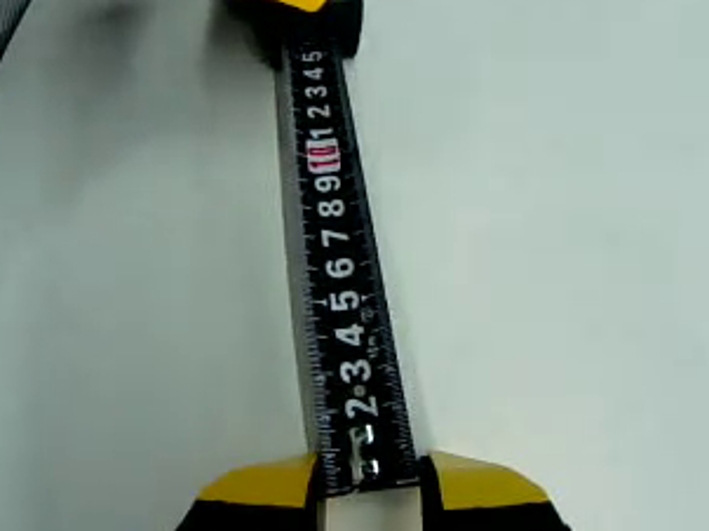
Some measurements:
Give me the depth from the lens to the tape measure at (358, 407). ~12.0cm
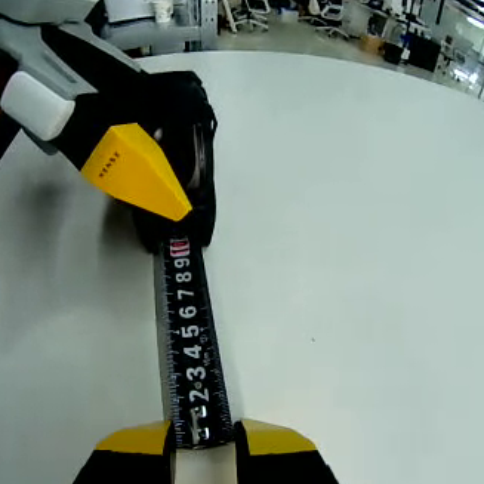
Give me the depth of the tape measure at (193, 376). ~12.6cm
